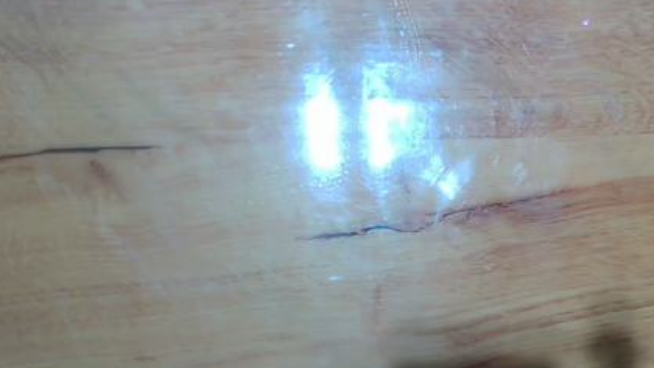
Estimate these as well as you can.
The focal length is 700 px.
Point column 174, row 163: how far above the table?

0.0 cm

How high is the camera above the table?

42.7 cm

